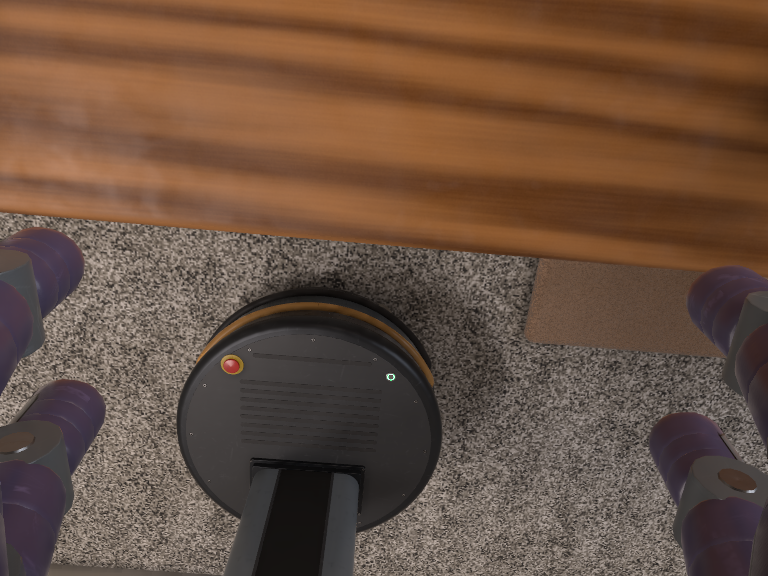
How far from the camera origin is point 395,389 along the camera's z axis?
3.871ft

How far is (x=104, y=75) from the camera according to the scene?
1.426 feet

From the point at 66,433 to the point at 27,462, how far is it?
1.6cm

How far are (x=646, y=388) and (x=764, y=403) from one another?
154.5 centimetres

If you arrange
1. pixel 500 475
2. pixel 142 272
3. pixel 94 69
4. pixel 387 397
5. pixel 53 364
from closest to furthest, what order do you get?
pixel 94 69
pixel 387 397
pixel 142 272
pixel 53 364
pixel 500 475

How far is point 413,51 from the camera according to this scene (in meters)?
0.427

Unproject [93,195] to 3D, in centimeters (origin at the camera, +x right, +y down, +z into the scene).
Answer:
(-24.6, -7.8, 47.2)

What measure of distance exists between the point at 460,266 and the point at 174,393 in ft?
2.730

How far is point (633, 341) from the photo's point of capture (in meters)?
1.370

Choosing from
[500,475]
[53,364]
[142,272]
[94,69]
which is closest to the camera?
[94,69]

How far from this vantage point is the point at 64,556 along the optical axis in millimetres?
1730

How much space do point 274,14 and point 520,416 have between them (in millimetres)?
1314

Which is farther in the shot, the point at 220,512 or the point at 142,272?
the point at 220,512

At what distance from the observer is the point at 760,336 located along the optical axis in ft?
0.355

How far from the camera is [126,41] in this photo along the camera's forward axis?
1.394 feet

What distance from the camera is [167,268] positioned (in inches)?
53.34

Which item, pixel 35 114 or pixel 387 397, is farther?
pixel 387 397

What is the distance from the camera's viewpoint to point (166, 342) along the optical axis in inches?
56.47

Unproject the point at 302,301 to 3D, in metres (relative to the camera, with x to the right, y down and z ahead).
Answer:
(-0.182, 0.030, 1.245)

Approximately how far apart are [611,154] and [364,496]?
105.3 centimetres

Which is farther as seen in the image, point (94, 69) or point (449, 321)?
point (449, 321)

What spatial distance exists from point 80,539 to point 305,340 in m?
1.161

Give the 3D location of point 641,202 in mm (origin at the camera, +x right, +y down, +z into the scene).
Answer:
(218, -72, 472)
